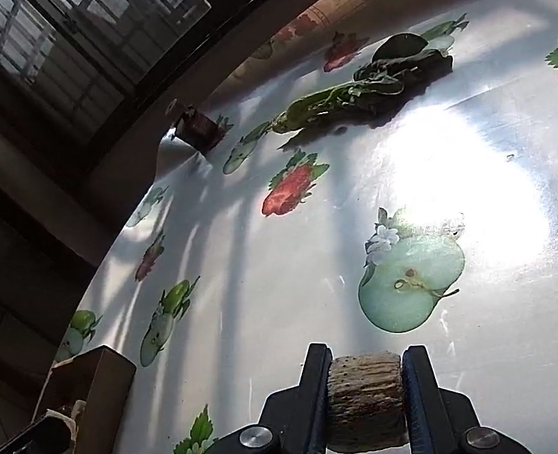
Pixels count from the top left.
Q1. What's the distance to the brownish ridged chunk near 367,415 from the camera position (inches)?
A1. About 3.8 inches.

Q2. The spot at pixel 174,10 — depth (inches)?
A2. About 55.9 inches.

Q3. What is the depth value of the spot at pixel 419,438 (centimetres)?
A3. About 8.0 centimetres.

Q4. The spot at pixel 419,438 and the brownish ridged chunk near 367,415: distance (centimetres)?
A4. About 1.9 centimetres.

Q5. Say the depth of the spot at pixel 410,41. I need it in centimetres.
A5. About 33.9 centimetres.

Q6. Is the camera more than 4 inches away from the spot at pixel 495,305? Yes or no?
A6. Yes.

